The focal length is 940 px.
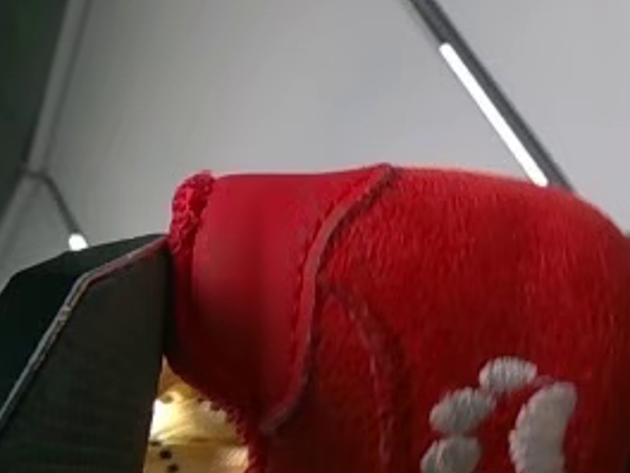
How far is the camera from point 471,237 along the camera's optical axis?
0.098 meters

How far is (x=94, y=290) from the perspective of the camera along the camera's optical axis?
86 mm

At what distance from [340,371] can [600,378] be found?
2.6 centimetres

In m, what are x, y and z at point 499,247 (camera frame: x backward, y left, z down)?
(-0.097, -0.020, 0.001)

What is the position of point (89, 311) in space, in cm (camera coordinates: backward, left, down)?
(-8.4, 1.9, 0.7)

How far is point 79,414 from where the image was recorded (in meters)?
0.080

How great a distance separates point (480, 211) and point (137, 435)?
4.2cm

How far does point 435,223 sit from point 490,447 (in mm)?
24

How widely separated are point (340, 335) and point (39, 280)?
2.9 centimetres

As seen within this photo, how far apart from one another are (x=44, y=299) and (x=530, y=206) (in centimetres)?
5.1

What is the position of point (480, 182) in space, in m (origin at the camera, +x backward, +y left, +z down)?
(-0.104, -0.019, -0.006)

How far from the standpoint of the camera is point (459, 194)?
0.102m

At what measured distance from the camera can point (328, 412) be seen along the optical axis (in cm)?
9.5

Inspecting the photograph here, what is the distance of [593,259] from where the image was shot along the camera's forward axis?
9.5 cm

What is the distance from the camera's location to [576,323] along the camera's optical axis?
92 millimetres

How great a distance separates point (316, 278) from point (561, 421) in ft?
0.096

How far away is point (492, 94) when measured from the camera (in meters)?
1.095

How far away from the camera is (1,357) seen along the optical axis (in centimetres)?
7.6
